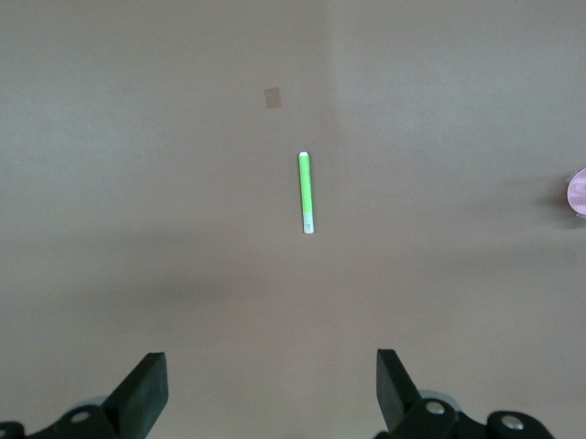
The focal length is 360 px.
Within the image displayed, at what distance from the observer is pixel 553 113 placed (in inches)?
22.41

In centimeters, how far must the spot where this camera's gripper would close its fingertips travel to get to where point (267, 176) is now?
44.0

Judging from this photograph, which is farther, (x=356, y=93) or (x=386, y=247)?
(x=386, y=247)

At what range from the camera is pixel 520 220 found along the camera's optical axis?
599 mm

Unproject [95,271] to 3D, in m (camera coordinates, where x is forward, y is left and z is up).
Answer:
(0.603, 0.342, -0.082)

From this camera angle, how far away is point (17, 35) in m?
0.537

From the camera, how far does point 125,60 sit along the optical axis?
21.49 inches

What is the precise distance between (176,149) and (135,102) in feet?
0.312

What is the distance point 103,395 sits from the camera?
0.644 m

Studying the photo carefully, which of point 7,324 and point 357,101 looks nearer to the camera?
point 357,101

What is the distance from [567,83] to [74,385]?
0.986m

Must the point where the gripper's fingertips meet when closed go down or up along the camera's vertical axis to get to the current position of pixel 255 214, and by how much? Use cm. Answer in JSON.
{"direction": "up", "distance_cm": 7.7}

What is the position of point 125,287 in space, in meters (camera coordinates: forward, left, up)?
(0.609, 0.293, -0.111)

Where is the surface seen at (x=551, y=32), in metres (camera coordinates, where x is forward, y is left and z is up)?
(0.548, -0.398, 0.297)

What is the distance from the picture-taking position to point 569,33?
0.548m

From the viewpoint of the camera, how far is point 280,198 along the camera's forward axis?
587 mm

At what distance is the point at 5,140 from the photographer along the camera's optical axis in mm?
564

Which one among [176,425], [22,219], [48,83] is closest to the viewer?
[48,83]

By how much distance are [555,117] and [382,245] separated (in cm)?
34.7

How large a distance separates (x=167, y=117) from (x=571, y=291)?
2.470 feet

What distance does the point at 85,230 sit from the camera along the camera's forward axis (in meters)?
0.591

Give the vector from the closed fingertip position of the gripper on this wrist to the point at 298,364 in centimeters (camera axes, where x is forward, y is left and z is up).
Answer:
(47.4, -1.6, -19.2)

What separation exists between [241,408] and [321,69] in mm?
608

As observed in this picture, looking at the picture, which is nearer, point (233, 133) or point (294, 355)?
point (233, 133)

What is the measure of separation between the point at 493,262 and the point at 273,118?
44.8cm

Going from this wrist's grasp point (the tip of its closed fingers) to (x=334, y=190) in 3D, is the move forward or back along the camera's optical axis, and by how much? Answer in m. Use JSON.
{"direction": "forward", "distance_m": 0.422}

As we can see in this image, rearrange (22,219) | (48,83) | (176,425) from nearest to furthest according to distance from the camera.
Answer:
(48,83) → (22,219) → (176,425)
